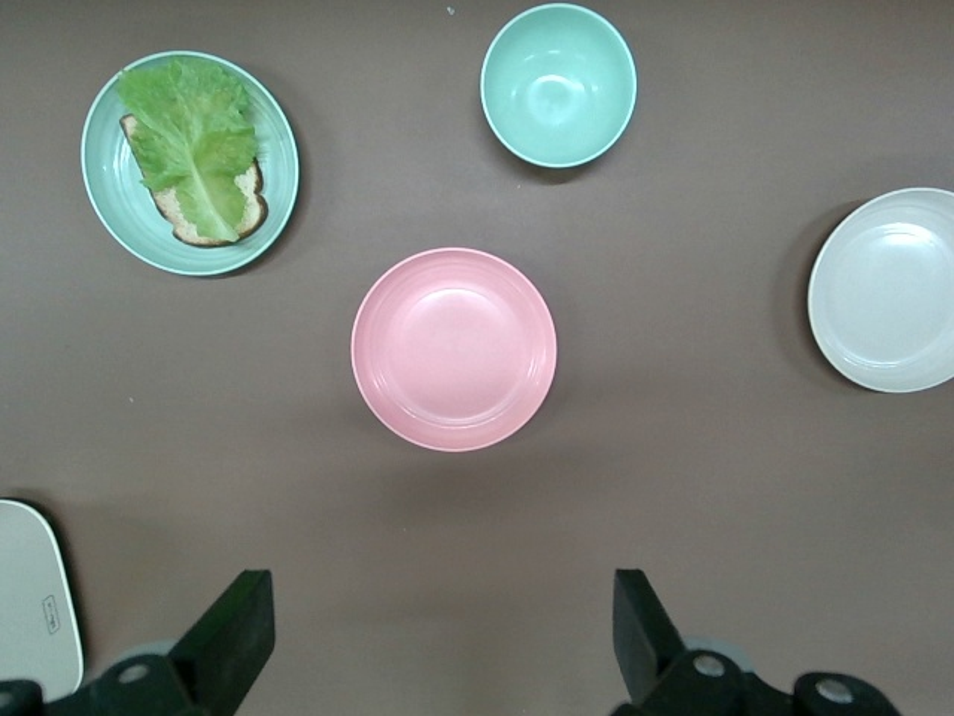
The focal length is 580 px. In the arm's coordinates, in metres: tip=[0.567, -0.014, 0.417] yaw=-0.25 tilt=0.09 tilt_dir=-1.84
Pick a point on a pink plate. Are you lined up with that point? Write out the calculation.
Pink plate: pixel (455, 336)
Where the gripper would land: (472, 351)
Error right in the image: about -0.016 m
Error up in the image: about 0.015 m
Image right, in the arm's axes = (cos(yaw), sin(yaw)) = (cos(-0.25), sin(-0.25)) = (0.969, -0.247)
Image up, in the arm's axes = (-sin(yaw), cos(yaw)) = (0.247, 0.969)
Move = error right * image right + error up * image up = -0.016 * (0.969, -0.247) + 0.015 * (0.247, 0.969) = (-0.012, 0.018) m
Goal = tip + move = (0.567, -0.014) + (-0.012, 0.018) = (0.555, 0.004) m
Length of the move = sqrt((-0.012)^2 + 0.018^2) = 0.022 m
Lined up (within 0.02 m)? 0.022 >= 0.02, so no
